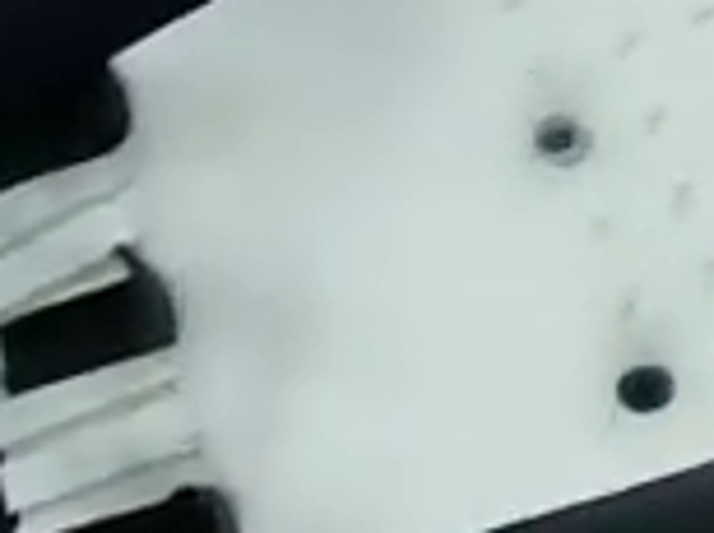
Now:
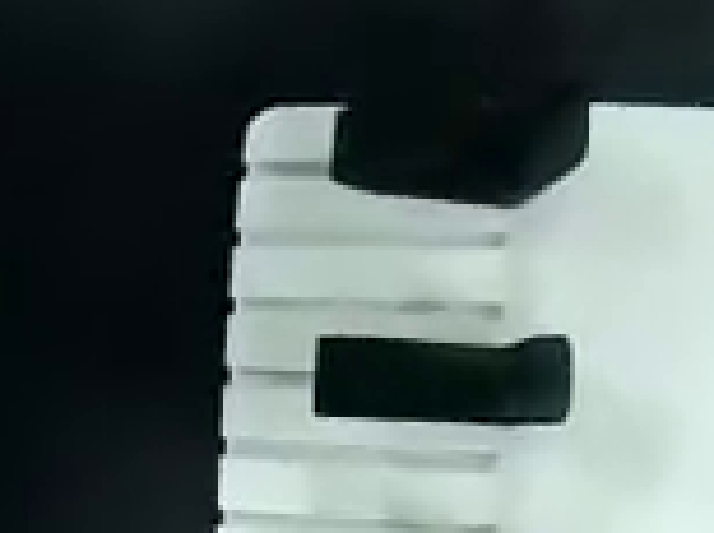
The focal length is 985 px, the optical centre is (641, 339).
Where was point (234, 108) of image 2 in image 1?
out of view
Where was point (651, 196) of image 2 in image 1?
[220, 90]
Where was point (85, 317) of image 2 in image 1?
out of view
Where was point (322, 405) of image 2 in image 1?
[16, 387]
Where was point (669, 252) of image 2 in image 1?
[257, 125]
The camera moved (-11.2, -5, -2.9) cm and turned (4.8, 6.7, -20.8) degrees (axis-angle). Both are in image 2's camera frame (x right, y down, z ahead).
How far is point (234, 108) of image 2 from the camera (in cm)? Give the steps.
In image 1: out of view, so can't triangulate
Depth ~ 27.3 cm
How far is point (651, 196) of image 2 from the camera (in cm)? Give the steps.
In image 1: (220, 90)
Lens distortion: too large to triangulate
Depth ~ 26.3 cm
